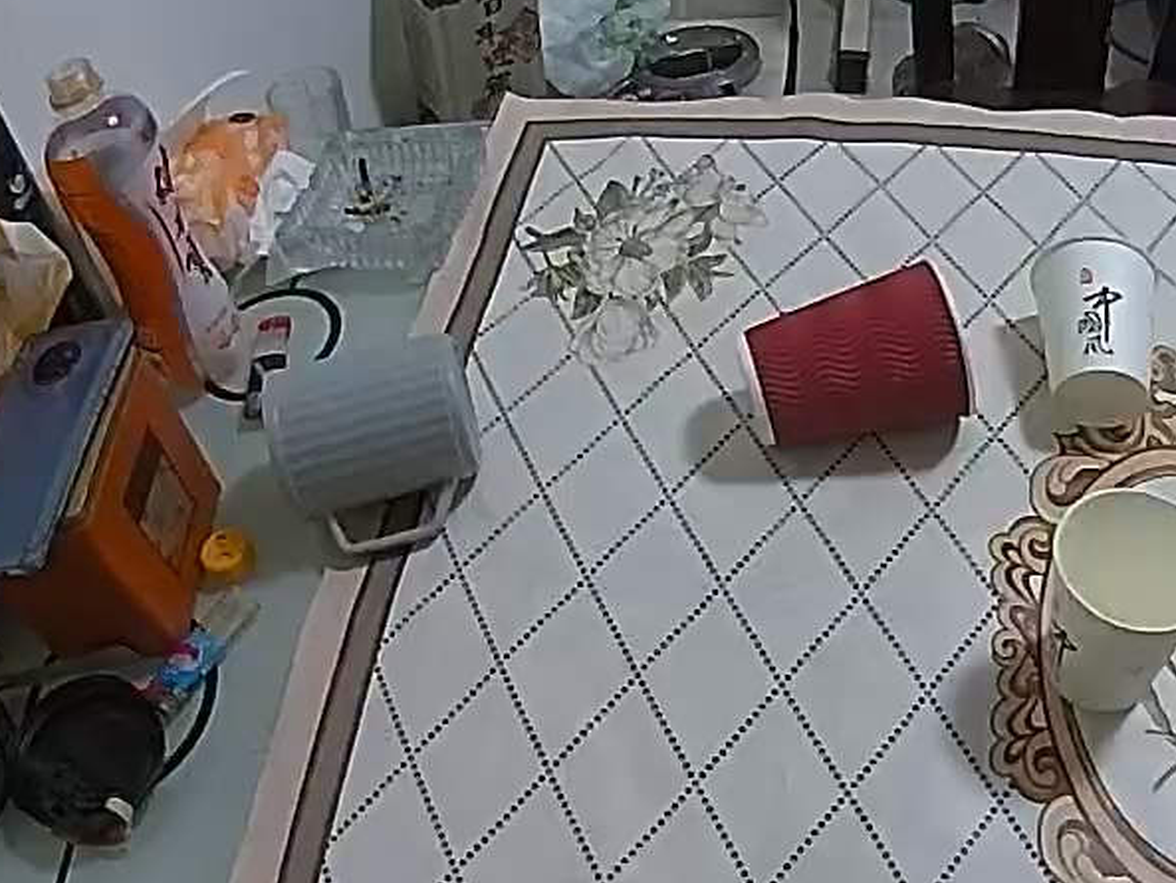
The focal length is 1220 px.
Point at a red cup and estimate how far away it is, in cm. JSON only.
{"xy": [859, 362], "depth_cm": 59.5}
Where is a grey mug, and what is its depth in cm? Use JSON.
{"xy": [375, 425], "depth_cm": 58.6}
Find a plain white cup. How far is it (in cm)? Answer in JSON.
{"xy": [1135, 568], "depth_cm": 49.5}
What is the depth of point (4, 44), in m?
0.62
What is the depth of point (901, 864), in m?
0.52
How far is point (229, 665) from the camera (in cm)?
59.7
